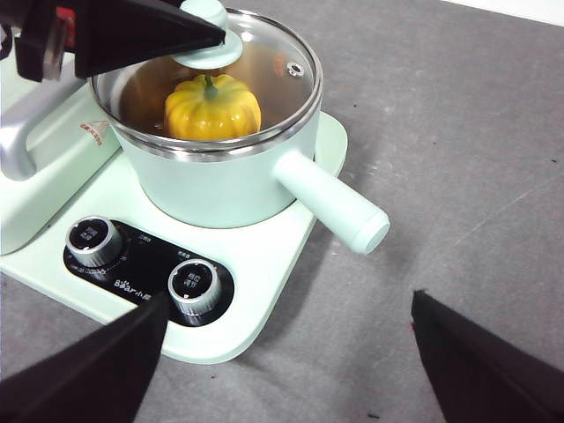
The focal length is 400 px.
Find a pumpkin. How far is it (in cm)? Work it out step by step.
Pixel: (213, 110)
Edge pixels: (165, 107), (259, 107)
Span in the image = 259 − 165 = 94 px
Physical span ≈ 7.7 cm
Depth = focal length × physical span ÷ span in the image = 400 × 7.7 ÷ 94 = 32.8 cm
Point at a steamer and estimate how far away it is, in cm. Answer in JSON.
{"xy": [220, 185], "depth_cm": 26.8}
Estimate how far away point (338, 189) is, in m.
0.254
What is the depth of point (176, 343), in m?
0.263
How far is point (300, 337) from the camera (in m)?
0.322
